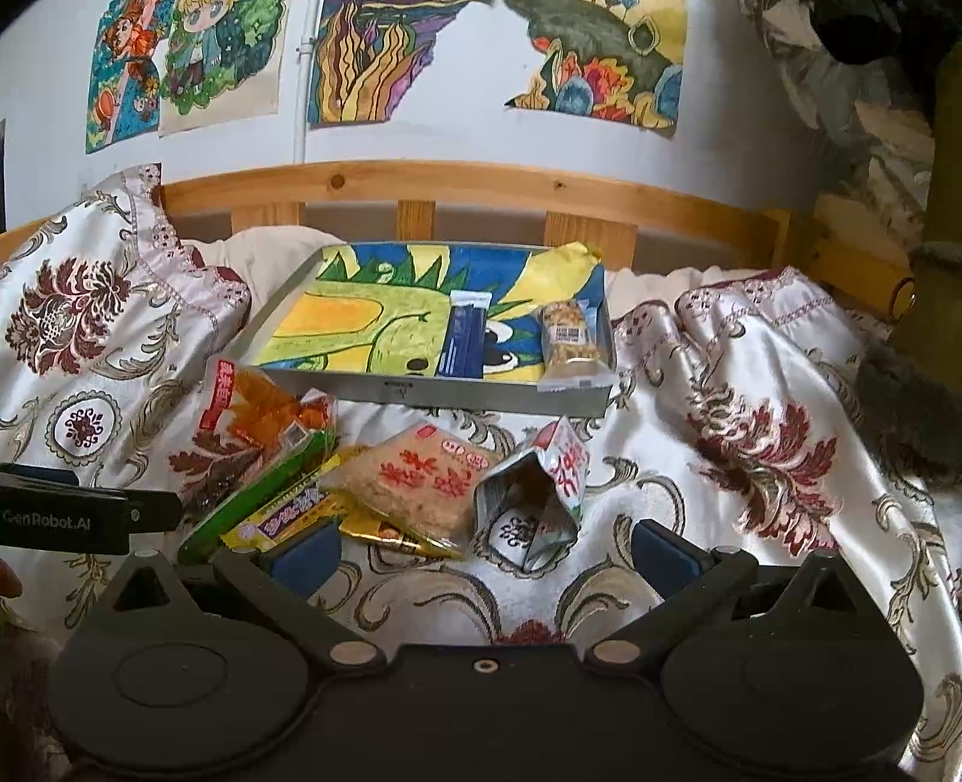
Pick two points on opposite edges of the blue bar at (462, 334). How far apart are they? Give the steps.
Real size ≈ 3.8 cm
Edge pixels: (446, 332), (485, 338)
Apparent size = √((485 − 446)² + (338 − 332)²) = 39 px
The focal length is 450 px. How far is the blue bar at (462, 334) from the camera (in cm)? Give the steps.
Distance = focal length × real size ÷ apparent size = 450 × 3.8 ÷ 39 = 43.8 cm
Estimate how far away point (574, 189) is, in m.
0.496
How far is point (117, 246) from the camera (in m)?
0.395
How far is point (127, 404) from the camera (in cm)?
31.5
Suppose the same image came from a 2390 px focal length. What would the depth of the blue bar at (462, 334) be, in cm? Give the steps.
Distance = focal length × real size ÷ apparent size = 2390 × 3.8 ÷ 39 = 232.9 cm
